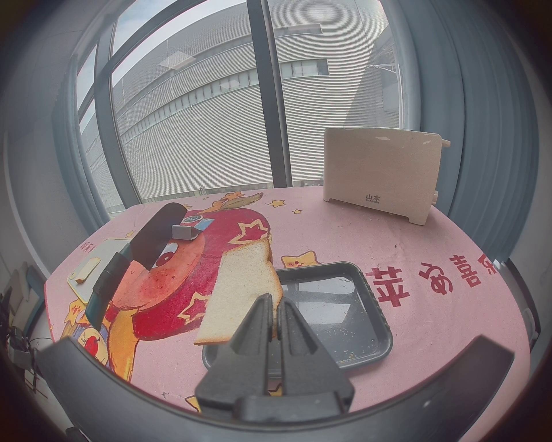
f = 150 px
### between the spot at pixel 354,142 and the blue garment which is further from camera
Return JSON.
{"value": null}

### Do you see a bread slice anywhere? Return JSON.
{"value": true}

